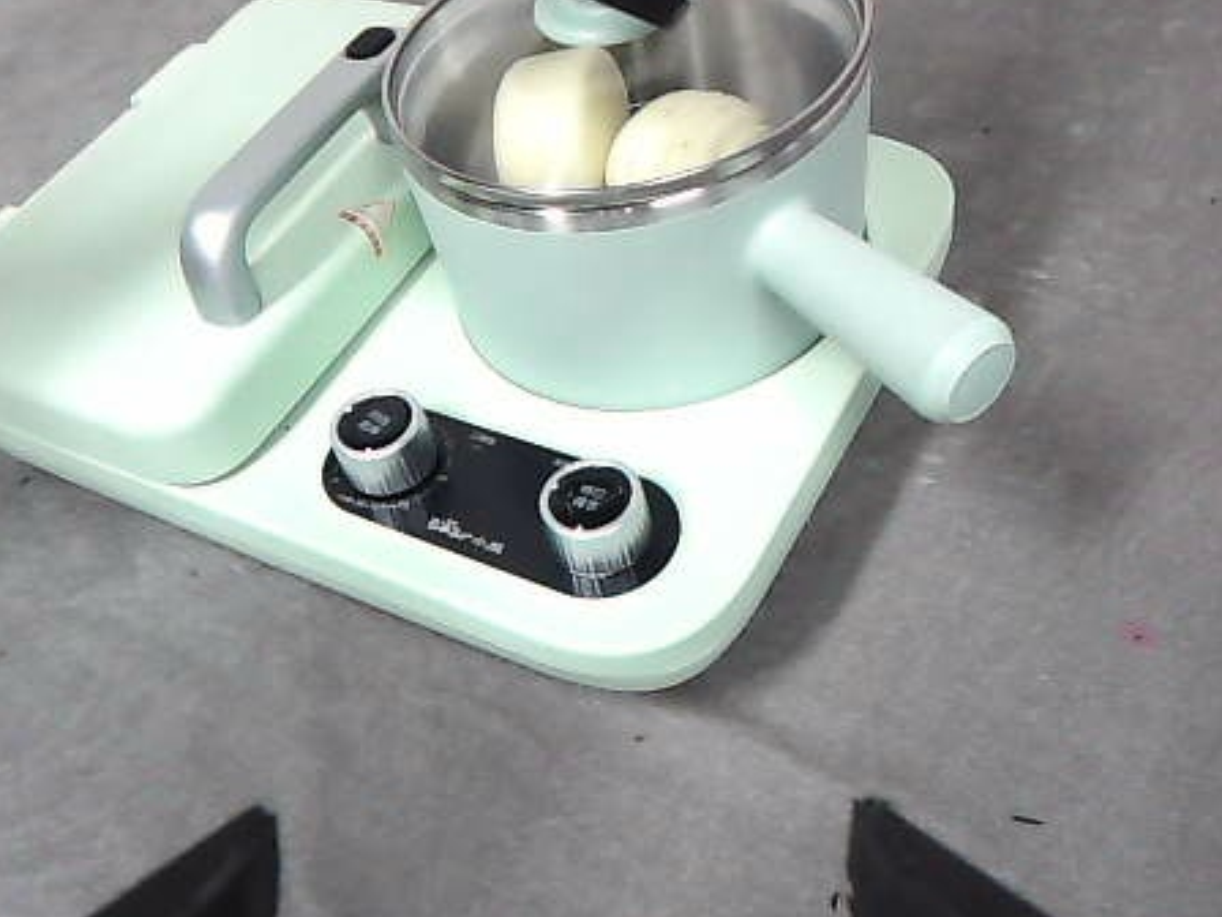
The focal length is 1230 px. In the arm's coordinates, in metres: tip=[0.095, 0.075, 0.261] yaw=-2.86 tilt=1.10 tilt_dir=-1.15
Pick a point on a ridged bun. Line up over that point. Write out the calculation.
Ridged bun: pixel (688, 135)
Where the gripper would land: below the image
Gap right in the image ≈ 0.014 m
Gap up in the image ≈ 0.308 m
Image right, in the arm's axes = (cos(yaw), sin(yaw)) = (cos(-2.86), sin(-2.86)) = (-0.961, -0.278)
Image up, in the arm's axes = (-sin(yaw), cos(yaw)) = (0.278, -0.961)
Move = gap right × image right + gap up × image up = 0.014 × (-0.961, -0.278) + 0.308 × (0.278, -0.961) = (0.072, -0.300) m
New position = tip + move = (0.095, 0.075) + (0.072, -0.300) = (0.167, -0.225) m
Distance to move = √(0.072² + (-0.300)²) = 0.309 m
Lined up to begin with (within 0.02 m)? 0.309 ≥ 0.02, so no
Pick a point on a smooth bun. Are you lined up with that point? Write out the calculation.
Smooth bun: pixel (557, 118)
Where the gripper would land: below the image
Gap right in the image ≈ -0.029 m
Gap up in the image ≈ 0.330 m
Image right, in the arm's axes = (cos(yaw), sin(yaw)) = (cos(-2.86), sin(-2.86)) = (-0.961, -0.278)
Image up, in the arm's axes = (-sin(yaw), cos(yaw)) = (0.278, -0.961)
Move = gap right × image right + gap up × image up = -0.029 × (-0.961, -0.278) + 0.330 × (0.278, -0.961) = (0.120, -0.309) m
New position = tip + move = (0.095, 0.075) + (0.120, -0.309) = (0.215, -0.234) m
Distance to move = √(0.120² + (-0.309)²) = 0.331 m
Lined up (within 0.02 m)? 0.331 ≥ 0.02, so no
